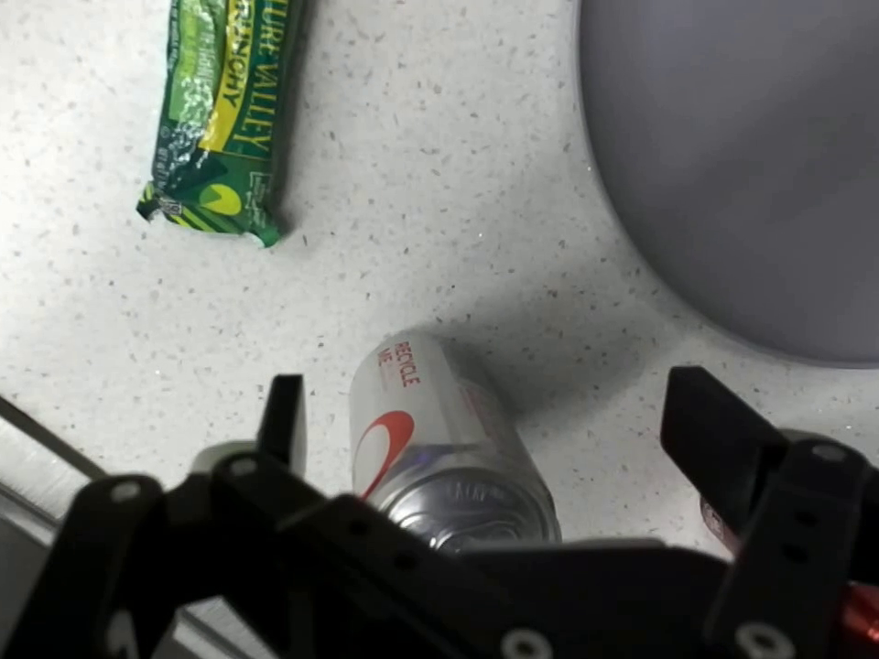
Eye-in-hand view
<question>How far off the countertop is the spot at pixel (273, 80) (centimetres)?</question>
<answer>2.3</answer>
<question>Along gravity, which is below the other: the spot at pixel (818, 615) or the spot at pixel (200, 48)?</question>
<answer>spot at pixel (200, 48)</answer>
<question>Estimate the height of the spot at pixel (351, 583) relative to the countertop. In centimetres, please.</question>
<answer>18.5</answer>
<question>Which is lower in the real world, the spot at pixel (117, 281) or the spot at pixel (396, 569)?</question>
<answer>spot at pixel (117, 281)</answer>
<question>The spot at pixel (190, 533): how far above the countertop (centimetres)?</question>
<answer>16.0</answer>
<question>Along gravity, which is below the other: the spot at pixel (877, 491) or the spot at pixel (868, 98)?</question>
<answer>spot at pixel (868, 98)</answer>
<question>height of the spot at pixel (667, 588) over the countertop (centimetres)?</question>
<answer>18.6</answer>
